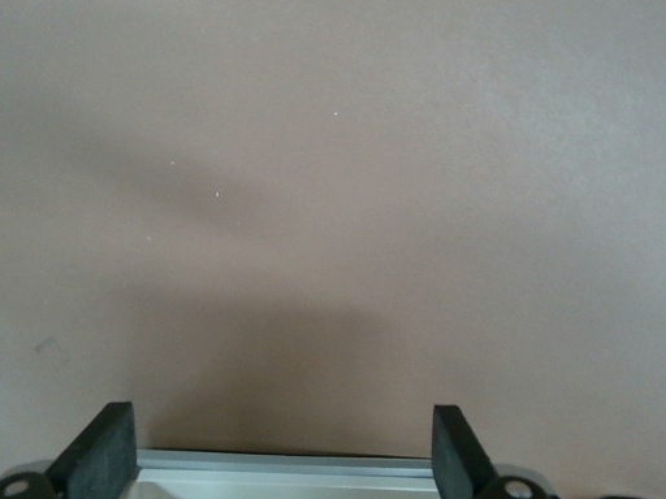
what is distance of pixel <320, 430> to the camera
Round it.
That's 41 centimeters.
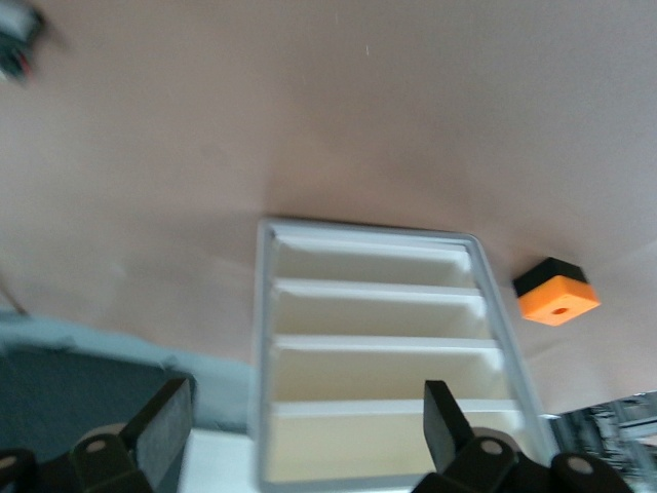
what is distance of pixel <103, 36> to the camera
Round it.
That's 31 centimeters.
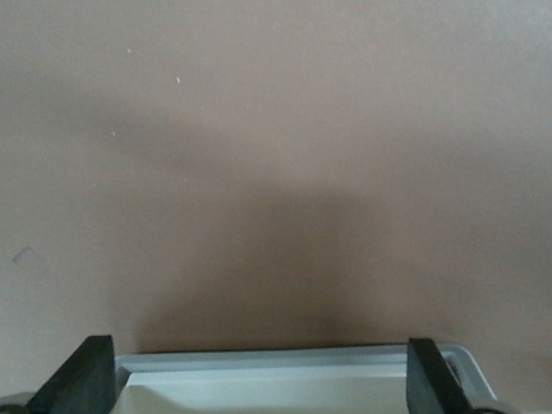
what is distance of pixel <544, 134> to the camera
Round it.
That's 33 centimeters.
